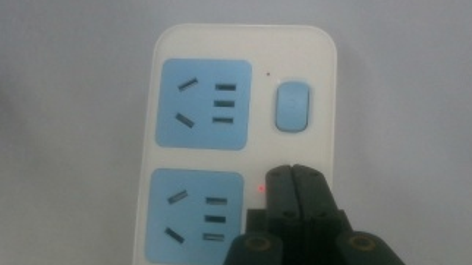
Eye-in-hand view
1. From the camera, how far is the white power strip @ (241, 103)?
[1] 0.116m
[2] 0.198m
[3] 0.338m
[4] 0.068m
1
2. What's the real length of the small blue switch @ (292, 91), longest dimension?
0.018m
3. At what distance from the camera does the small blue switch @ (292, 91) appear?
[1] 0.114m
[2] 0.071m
1
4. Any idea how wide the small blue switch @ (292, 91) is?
0.011m
